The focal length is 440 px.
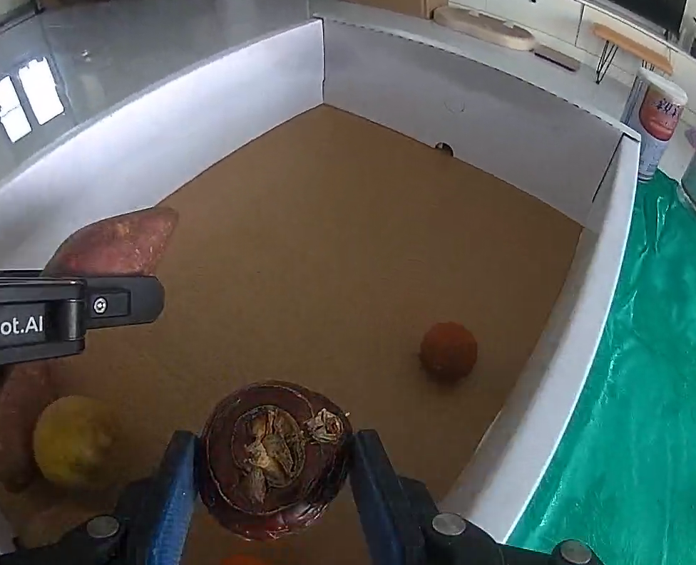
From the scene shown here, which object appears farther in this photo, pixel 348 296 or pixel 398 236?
pixel 398 236

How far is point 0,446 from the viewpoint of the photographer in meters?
0.16

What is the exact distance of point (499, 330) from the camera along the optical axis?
0.27 metres

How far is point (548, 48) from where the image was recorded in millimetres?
2186

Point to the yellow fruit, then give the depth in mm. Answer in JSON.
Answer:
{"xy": [73, 440], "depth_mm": 160}

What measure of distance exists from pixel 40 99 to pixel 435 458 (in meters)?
2.52

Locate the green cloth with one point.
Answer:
(694,446)

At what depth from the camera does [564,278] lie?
301mm

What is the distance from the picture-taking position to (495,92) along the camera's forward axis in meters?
0.33

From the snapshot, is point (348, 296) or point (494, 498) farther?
point (348, 296)

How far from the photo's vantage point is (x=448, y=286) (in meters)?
0.29

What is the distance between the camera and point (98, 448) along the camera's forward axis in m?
0.17

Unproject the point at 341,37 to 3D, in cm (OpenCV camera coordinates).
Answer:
(0.3, -23.2, 37.0)

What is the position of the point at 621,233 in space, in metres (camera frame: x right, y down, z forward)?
(0.143, -0.029, 0.196)

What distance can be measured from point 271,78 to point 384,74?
10.3cm

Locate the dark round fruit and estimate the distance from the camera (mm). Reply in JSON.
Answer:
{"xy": [274, 459], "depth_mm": 99}

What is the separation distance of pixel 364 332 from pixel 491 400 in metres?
0.09

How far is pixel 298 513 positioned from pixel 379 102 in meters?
0.38

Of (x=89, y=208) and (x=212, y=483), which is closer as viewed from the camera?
(x=212, y=483)

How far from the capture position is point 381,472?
9.5 centimetres

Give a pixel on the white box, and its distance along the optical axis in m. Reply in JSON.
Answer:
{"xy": [615, 239], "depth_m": 0.192}
